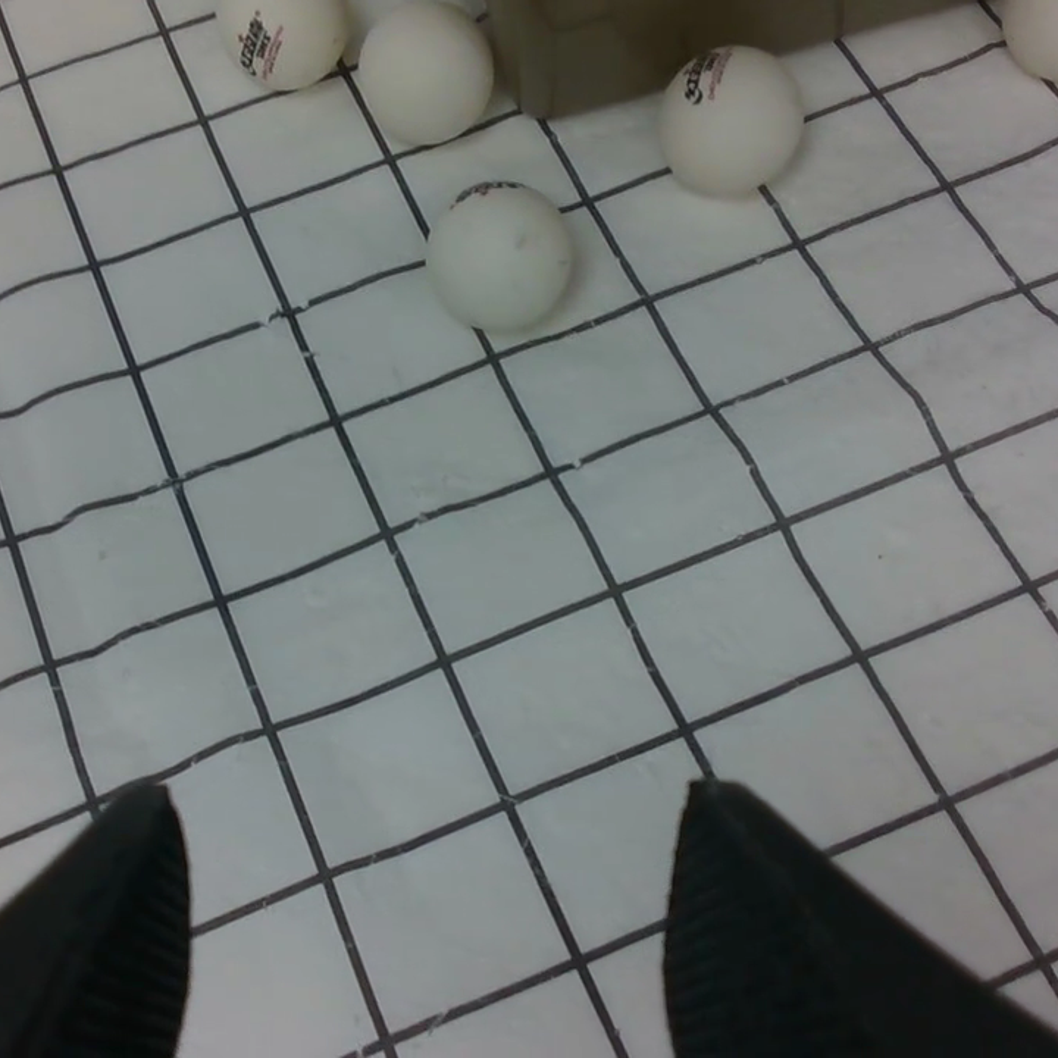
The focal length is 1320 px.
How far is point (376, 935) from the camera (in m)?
0.312
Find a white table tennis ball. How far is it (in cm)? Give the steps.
Position in the image: (733, 97)
Opposite edges: (699, 57), (762, 183)
Apparent size = √((762 − 699)² + (183 − 57)²) = 141 px
Physical size ≈ 3.9 cm
Distance from the camera = focal length × physical size / apparent size = 1320 × 3.9 / 141 = 36.5 cm
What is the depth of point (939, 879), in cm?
31.0
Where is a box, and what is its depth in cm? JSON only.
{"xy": [589, 53], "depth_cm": 37.4}
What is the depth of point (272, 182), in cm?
40.8
